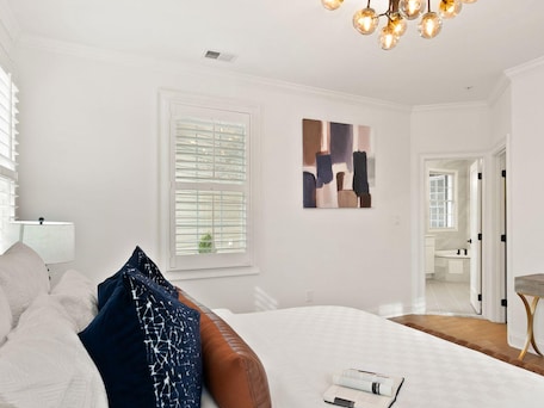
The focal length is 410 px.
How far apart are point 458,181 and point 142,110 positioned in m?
6.20

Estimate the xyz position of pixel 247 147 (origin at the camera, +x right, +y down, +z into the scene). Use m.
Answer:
(-0.24, -0.56, 4.10)

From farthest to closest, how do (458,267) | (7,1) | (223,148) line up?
(458,267) > (223,148) > (7,1)

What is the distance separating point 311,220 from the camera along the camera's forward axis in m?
4.48

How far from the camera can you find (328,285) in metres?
4.55

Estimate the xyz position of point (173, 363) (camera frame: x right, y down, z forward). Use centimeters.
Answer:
(-27, 44, 113)

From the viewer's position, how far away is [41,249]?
2.62 m

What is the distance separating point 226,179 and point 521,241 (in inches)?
114

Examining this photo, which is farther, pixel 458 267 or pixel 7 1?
pixel 458 267

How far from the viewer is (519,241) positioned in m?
3.79

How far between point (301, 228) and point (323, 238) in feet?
1.04

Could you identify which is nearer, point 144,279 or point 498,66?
point 144,279

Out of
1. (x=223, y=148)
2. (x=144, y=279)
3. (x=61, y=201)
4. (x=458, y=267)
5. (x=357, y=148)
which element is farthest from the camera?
(x=458, y=267)

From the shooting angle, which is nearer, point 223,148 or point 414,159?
point 223,148

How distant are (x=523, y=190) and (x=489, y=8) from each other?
6.11ft

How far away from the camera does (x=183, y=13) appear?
2.87 metres

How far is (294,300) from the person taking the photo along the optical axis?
4328 mm

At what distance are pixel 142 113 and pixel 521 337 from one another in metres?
4.07

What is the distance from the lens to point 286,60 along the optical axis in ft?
12.0

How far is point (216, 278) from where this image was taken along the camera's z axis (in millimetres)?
3934

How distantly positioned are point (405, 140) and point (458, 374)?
12.9 feet

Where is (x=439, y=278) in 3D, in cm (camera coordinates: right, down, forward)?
(312, 139, 744)

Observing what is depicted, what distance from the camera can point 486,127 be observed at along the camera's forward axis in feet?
15.9
